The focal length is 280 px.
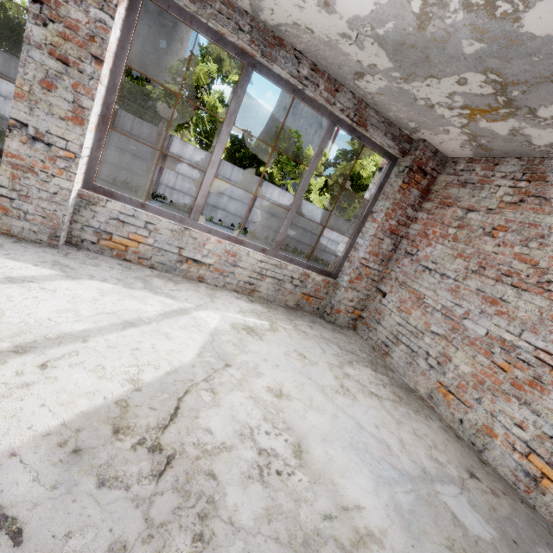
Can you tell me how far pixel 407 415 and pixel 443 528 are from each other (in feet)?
4.06

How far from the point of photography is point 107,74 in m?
2.88

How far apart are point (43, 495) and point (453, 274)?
14.2ft

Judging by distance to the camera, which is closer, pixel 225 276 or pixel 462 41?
pixel 462 41

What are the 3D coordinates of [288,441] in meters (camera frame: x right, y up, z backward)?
(0.08, -1.18, -1.97)

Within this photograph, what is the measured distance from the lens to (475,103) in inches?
111

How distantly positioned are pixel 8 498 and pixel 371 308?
15.1 ft

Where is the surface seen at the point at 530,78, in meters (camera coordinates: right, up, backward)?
(2.06, 1.61, -2.24)

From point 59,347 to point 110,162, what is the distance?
1690 centimetres

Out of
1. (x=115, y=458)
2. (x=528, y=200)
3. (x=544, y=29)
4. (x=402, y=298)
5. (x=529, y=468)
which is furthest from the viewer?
(x=402, y=298)

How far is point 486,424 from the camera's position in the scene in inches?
116

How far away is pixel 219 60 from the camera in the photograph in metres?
16.6

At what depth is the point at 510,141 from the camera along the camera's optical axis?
3193 millimetres

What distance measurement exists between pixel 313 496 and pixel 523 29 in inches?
132

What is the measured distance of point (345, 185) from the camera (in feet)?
70.5

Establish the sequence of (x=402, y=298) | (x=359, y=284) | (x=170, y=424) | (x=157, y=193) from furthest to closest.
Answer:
(x=157, y=193), (x=359, y=284), (x=402, y=298), (x=170, y=424)

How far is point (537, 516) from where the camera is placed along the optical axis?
239 cm

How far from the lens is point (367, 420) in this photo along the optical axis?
2.63 meters

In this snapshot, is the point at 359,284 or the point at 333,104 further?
the point at 359,284

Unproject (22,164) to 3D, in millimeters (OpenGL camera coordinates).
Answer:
(-2545, 1119, -2766)

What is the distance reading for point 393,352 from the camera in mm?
4176

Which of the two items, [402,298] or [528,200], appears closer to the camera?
[528,200]

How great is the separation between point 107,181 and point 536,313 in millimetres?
17875
